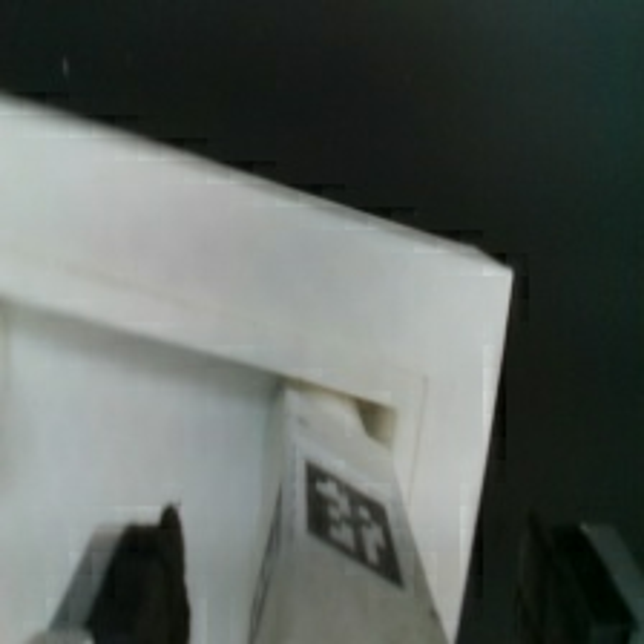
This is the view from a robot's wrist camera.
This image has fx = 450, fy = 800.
The surface at x=467, y=297 is at a depth of 12.7 cm.
Along the camera's viewing axis, the surface at x=202, y=35 is 13.8 cm out.
The surface at x=504, y=122 lies at roughly 14.9 cm from the camera.
Seen from the camera, of the surface at x=470, y=415 and the surface at x=576, y=415 the further one is the surface at x=576, y=415.
The surface at x=67, y=79 sits 13.6 cm from the camera.
From the look of it, the surface at x=541, y=127 is 15.0 cm from the camera.
The direct distance between the surface at x=467, y=297 and the surface at x=67, y=79 works out to 12.3 cm.
